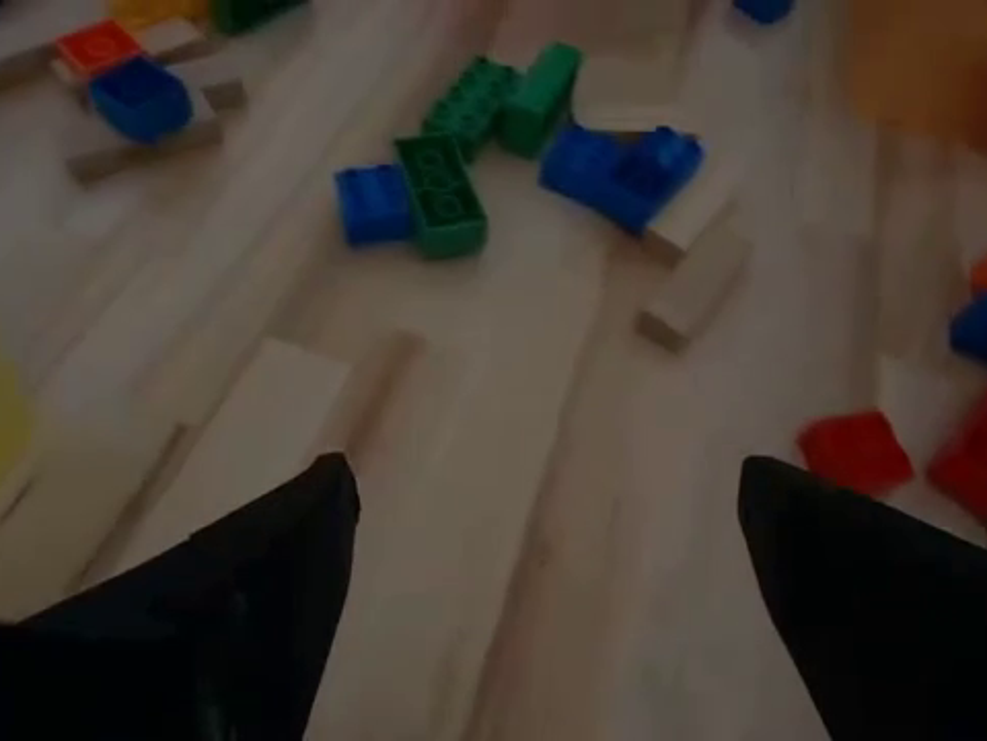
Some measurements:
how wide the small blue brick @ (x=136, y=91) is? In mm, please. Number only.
39

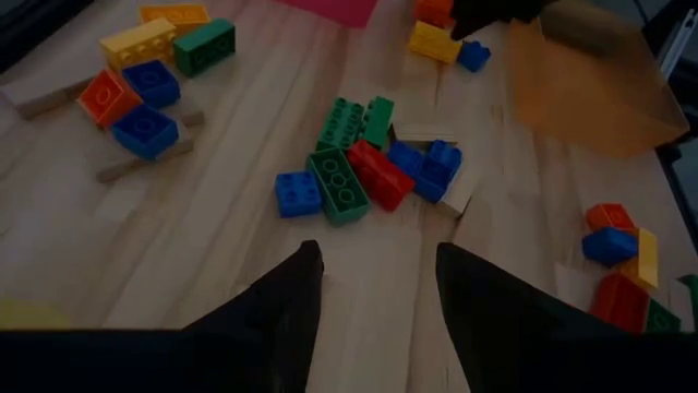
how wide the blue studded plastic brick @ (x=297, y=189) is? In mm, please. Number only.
34

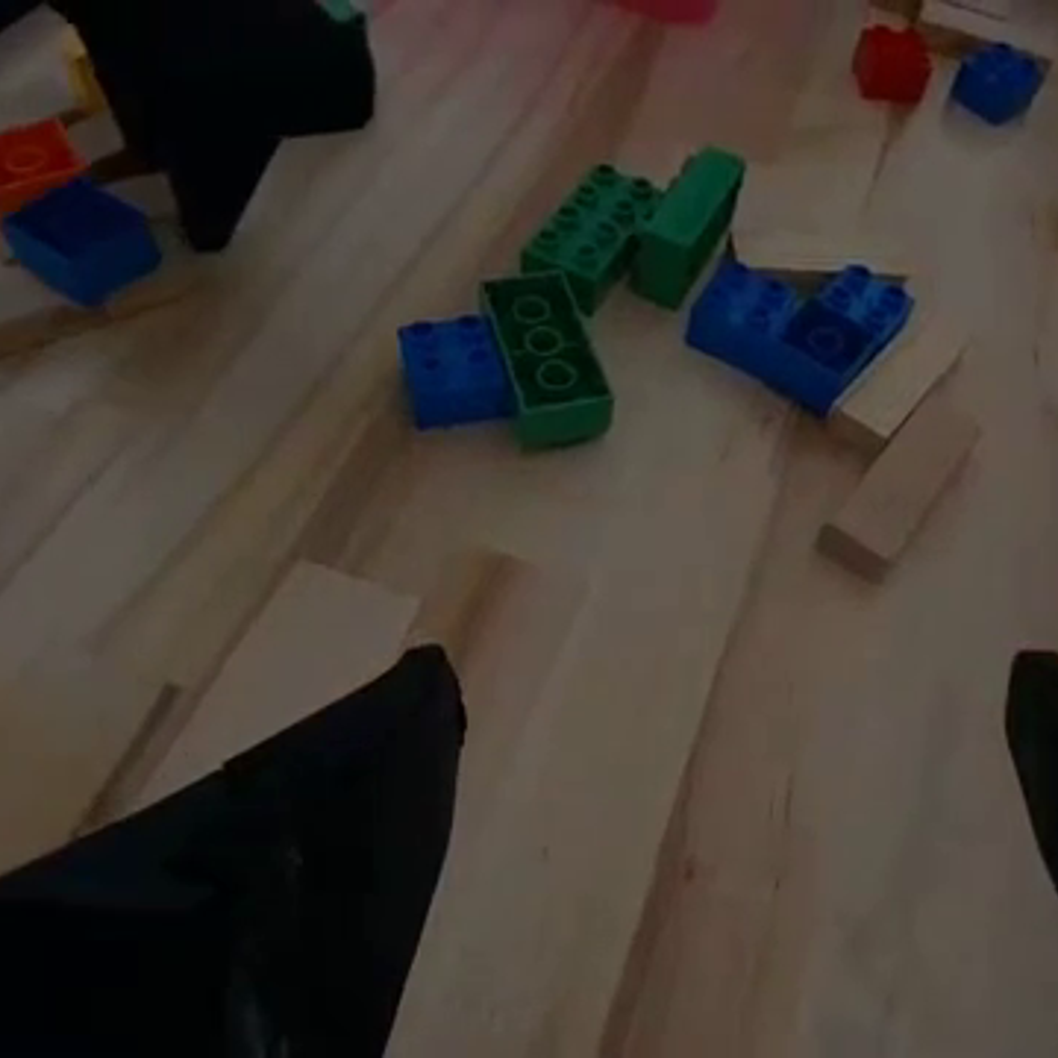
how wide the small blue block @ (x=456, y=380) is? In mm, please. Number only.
33

